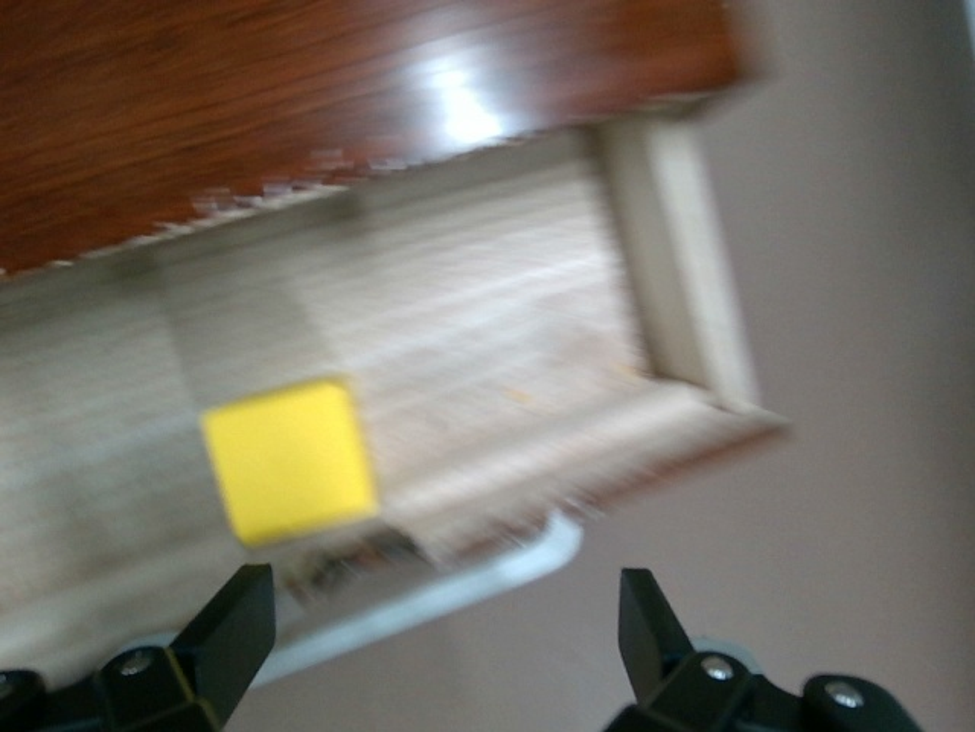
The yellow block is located 7.9 centimetres from the end effector's fingertips.
